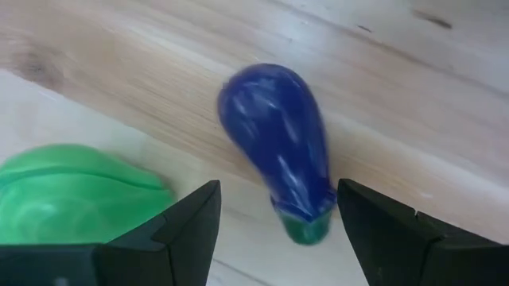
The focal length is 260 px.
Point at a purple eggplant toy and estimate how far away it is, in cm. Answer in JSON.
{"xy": [277, 159], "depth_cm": 8.8}
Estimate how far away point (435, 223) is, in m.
0.066
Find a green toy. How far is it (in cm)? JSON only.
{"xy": [71, 195], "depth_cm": 8.6}
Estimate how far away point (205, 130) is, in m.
0.119
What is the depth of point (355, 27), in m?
0.108
